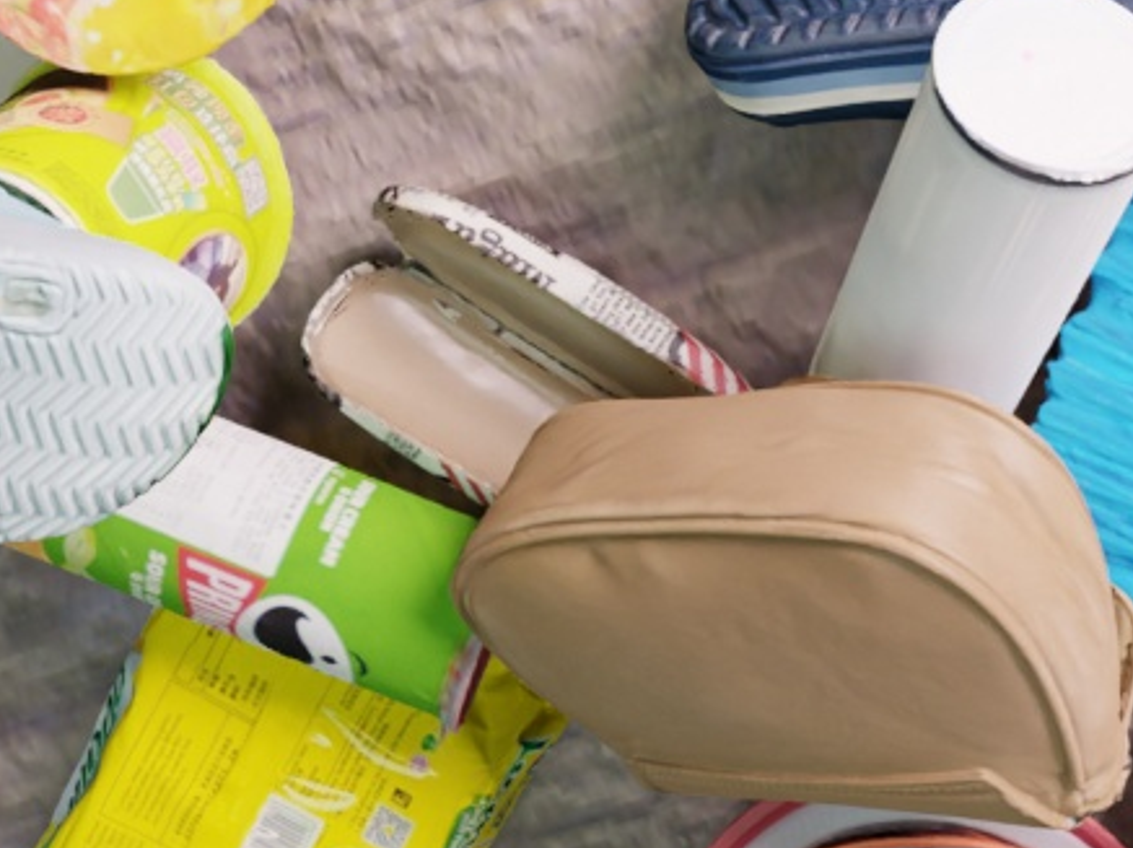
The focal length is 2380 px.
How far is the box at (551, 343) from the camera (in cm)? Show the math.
Edge pixels: (388, 186), (722, 395)
Actual size ≈ 13.4 cm
Size in pixels = √((722 − 388)² + (395 − 186)²) = 394 px
Distance = focal length × actual size ÷ size in pixels = 2380 × 13.4 ÷ 394 = 80.9 cm
